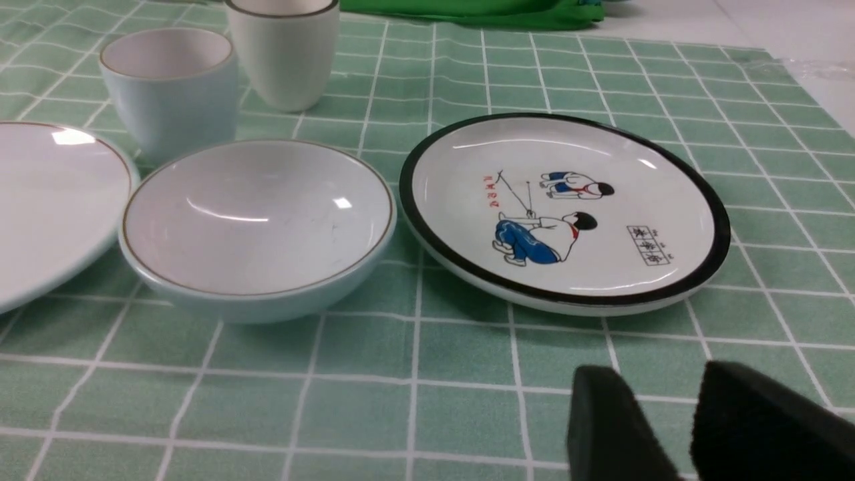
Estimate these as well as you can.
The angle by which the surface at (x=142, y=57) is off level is 56°.
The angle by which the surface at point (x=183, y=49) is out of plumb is 32°.
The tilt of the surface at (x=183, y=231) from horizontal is 43°.
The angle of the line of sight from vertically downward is 50°.
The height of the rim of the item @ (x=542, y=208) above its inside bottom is 0.017m.
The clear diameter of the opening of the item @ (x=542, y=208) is 0.182m.
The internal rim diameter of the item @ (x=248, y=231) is 0.126m.
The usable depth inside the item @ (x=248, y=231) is 0.043m.
